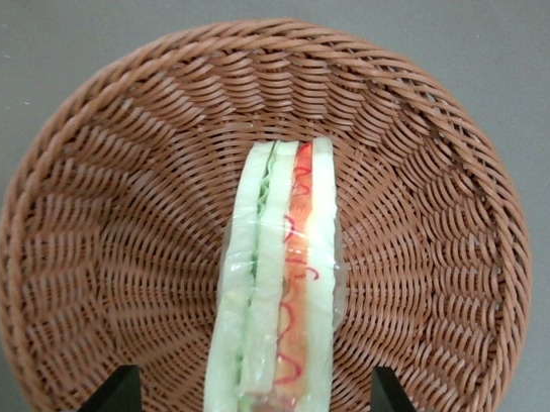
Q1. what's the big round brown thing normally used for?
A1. it's normally used for holding or carrying things like food.

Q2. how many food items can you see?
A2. just one

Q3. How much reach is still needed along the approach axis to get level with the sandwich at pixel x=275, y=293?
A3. 5 mm

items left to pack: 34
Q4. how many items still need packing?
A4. there are 34 items left to pack.

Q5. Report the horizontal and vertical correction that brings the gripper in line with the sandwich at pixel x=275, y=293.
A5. Right 7 mm, up 33 mm

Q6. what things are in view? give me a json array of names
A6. ["wrapped sandwich", "round brown basket", "gripper fingers", "grey surface"]

